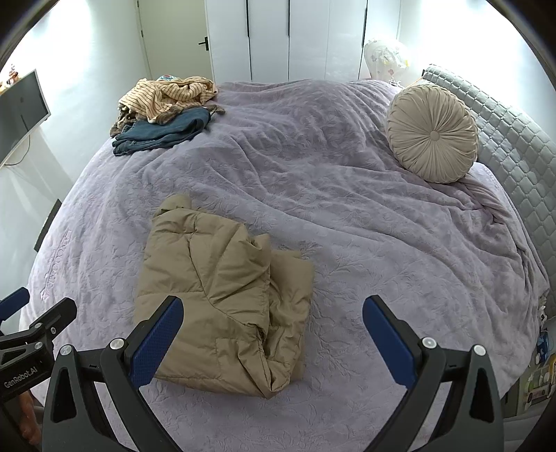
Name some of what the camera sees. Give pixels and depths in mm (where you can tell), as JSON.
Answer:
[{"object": "tan padded jacket", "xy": [222, 296], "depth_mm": 288}, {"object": "round pleated cushion", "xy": [431, 134], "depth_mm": 522}, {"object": "lilac bedspread", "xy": [347, 216], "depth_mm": 519}, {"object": "grey quilted headboard", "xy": [514, 138]}, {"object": "bed stand white wardrobe doors", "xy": [288, 38]}]

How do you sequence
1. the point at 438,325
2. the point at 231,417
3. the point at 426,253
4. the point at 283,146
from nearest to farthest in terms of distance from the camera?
1. the point at 231,417
2. the point at 438,325
3. the point at 426,253
4. the point at 283,146

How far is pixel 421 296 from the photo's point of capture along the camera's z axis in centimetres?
38.8

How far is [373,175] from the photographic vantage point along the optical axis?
618mm

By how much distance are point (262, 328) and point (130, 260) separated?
36.7cm

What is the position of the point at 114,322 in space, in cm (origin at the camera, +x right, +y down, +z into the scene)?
(-34.6, 18.6, 34.7)

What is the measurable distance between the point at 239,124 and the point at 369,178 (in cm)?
49.6

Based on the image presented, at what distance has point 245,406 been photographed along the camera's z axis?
27.3 centimetres

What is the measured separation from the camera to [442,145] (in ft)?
1.677

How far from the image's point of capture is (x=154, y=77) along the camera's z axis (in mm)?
1691

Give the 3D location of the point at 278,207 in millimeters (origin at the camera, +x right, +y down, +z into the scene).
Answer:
(16, -76, 538)

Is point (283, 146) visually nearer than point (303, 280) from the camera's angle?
No

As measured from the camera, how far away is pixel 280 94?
2.498 feet

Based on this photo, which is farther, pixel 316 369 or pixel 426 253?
pixel 426 253

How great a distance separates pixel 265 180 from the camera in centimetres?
59.5

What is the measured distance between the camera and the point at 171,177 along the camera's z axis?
0.530 meters

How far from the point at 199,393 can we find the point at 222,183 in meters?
0.490

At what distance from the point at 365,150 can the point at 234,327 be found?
0.678 metres
